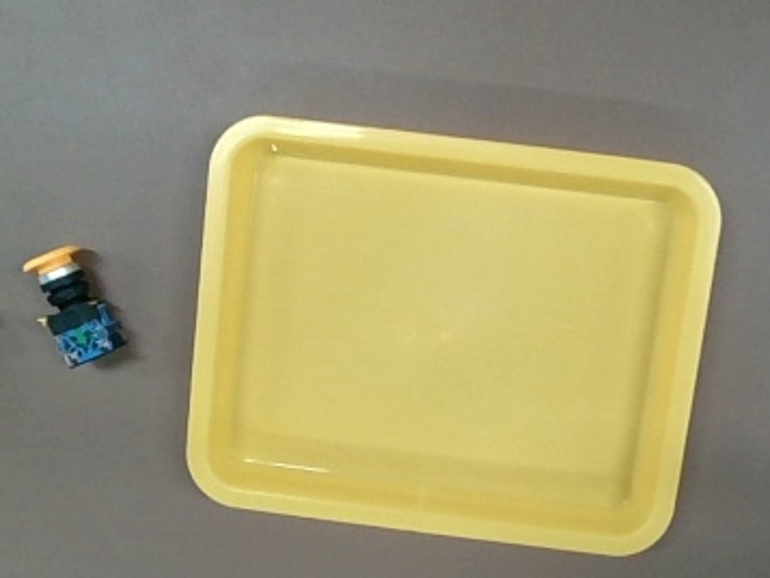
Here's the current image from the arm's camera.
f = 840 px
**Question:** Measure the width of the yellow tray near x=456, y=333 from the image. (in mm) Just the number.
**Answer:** 331

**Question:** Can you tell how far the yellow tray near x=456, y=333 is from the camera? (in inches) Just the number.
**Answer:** 22.7

